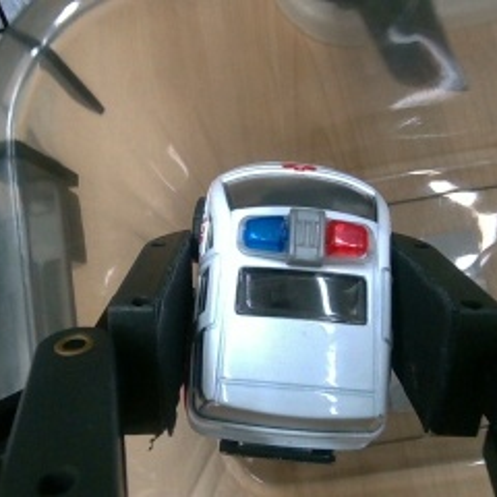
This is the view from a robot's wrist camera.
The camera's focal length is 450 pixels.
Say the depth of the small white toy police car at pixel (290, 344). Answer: Roughly 8.3 cm from the viewpoint.
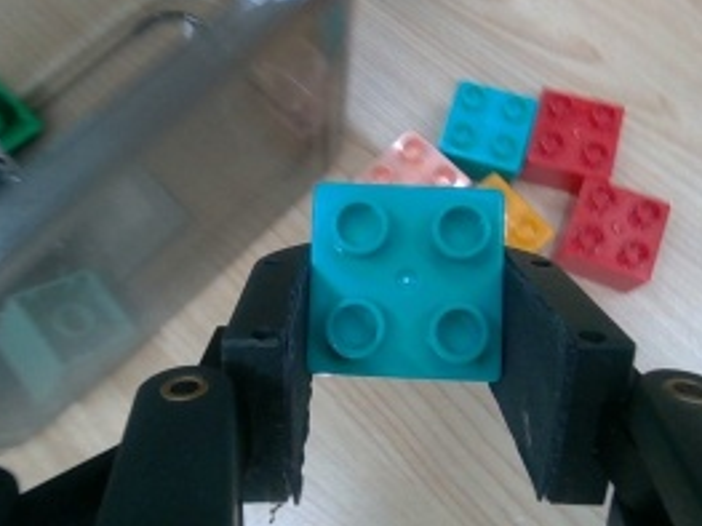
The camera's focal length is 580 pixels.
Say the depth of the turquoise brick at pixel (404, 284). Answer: Roughly 9.9 cm from the viewpoint.
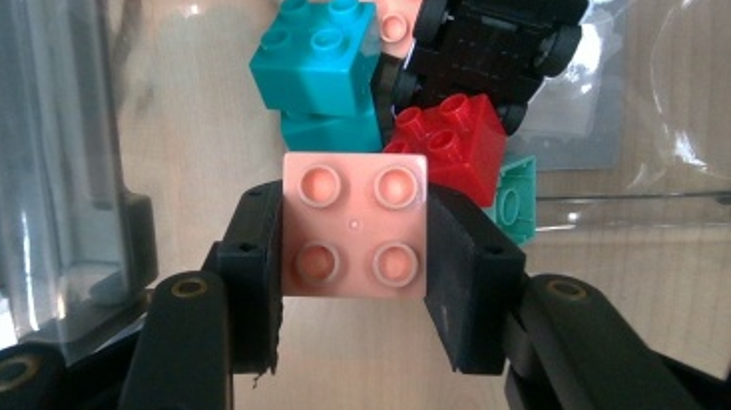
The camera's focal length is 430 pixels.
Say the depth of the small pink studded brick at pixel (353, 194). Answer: Roughly 10.0 cm from the viewpoint.
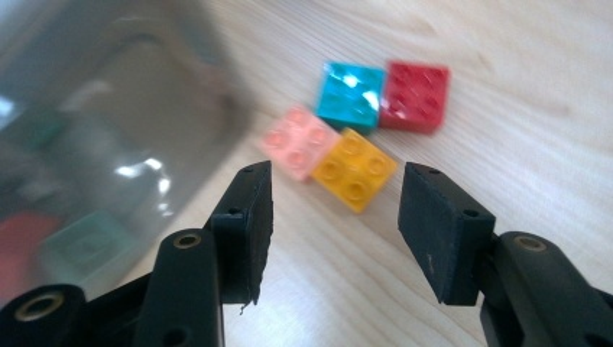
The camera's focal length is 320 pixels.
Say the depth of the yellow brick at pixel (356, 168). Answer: Roughly 15.7 cm from the viewpoint.
